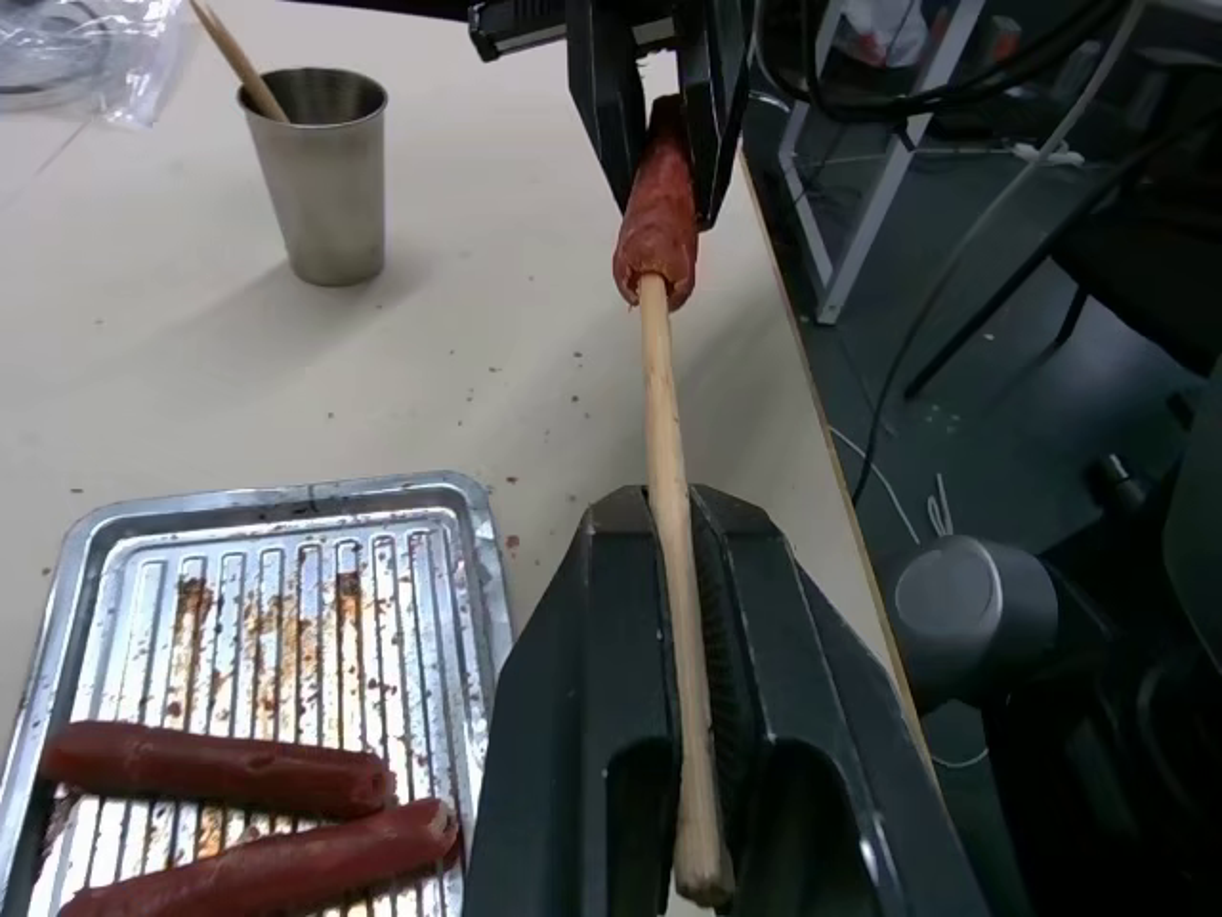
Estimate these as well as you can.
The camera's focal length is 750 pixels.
Facing the same way as the lens, would the cup be off to your right or left?
Answer: Left.
If the cup stays put and the sausage is nudged sideways toward it, is the sausage nudged right or left?
Answer: Right.
To get the sausage out of the picture by the longest sideways route, do I slide it right or left?
Answer: Right.
Towing the sausage and the cup away from the lens together, is the cup the trailing one?
Answer: No.
With view-space z negative in front of the camera, would the cup or the sausage have a z of greater magnitude? Answer the cup or the sausage.
Answer: The cup.
